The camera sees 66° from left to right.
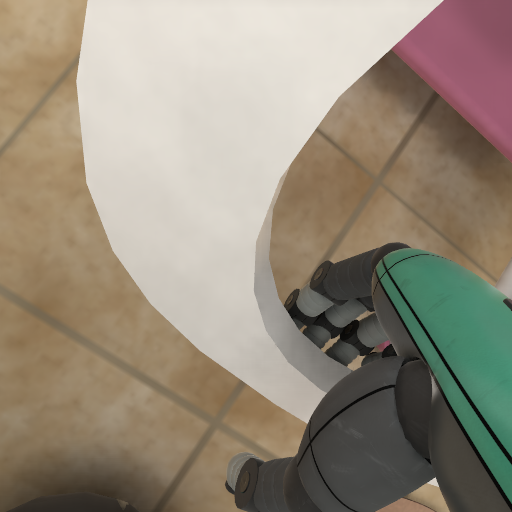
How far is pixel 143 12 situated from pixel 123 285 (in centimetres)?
30.8

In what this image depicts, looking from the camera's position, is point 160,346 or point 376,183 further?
point 376,183

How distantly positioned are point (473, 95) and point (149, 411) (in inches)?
16.52

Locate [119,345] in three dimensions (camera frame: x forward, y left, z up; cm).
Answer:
(36.9, 12.8, -8.4)

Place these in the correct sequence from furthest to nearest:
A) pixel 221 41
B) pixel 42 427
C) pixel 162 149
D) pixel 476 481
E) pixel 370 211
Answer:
pixel 370 211
pixel 42 427
pixel 162 149
pixel 221 41
pixel 476 481

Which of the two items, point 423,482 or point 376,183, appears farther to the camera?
point 376,183

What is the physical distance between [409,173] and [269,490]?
15.42 inches

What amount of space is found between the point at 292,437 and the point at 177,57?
0.397m

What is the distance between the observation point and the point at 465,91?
35.4cm

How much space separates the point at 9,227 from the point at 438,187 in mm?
440

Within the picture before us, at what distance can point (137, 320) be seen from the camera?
0.373 m

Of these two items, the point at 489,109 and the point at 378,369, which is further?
the point at 489,109

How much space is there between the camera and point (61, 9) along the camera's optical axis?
35.5 cm

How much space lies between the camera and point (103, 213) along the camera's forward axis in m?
0.148

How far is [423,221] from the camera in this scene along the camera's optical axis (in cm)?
44.2

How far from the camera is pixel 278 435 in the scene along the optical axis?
405 mm

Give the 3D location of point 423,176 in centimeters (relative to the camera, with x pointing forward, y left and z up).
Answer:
(44.2, -18.8, 8.9)

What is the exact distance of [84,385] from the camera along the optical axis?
362mm

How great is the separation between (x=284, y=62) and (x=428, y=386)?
7.9 centimetres

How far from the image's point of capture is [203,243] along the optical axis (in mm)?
139

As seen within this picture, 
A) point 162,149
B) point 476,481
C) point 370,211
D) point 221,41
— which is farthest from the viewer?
point 370,211

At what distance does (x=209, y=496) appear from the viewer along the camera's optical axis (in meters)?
0.390

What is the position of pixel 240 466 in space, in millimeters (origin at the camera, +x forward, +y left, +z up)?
(153, 6, -82)
